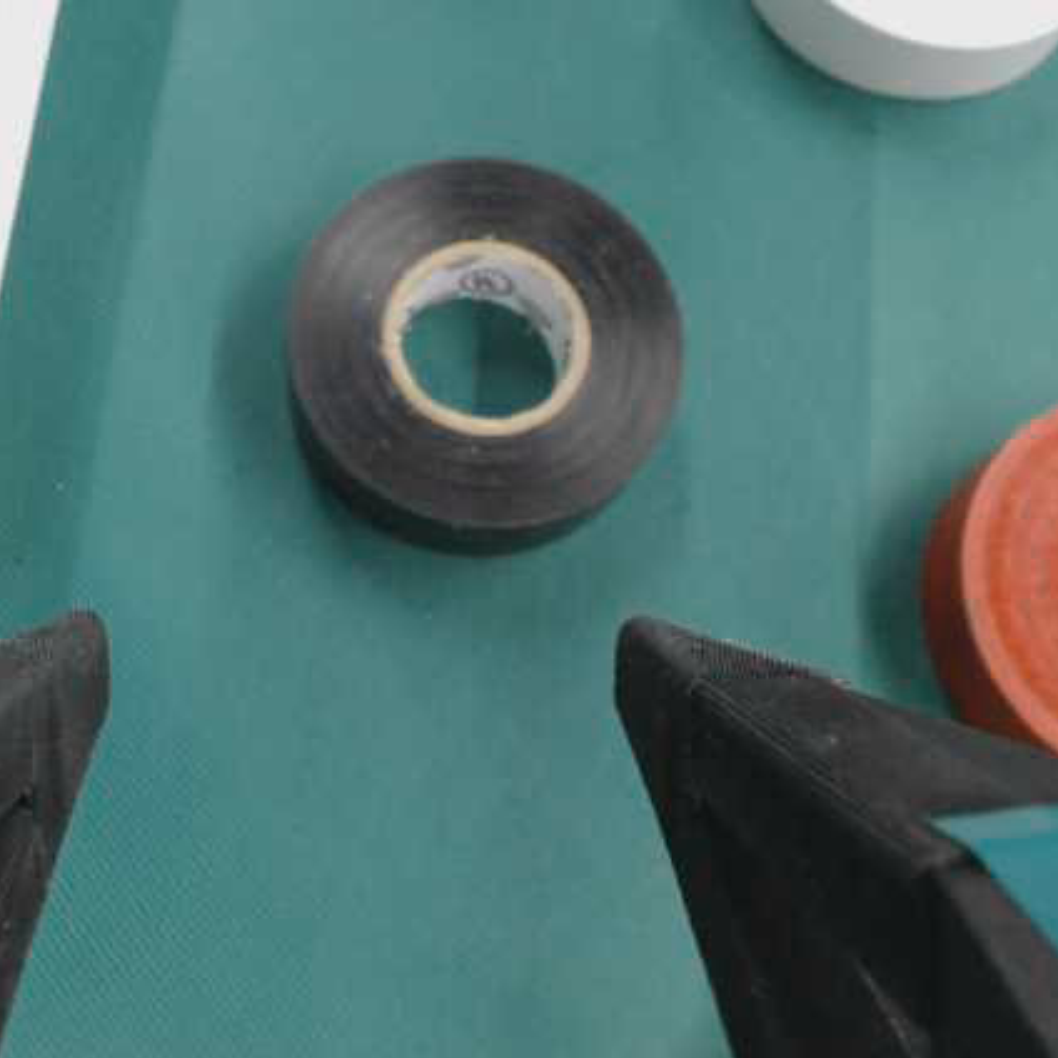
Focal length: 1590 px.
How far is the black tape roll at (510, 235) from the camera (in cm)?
28.9
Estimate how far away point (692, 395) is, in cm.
29.7
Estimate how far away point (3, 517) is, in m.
0.282
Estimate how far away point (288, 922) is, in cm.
26.7
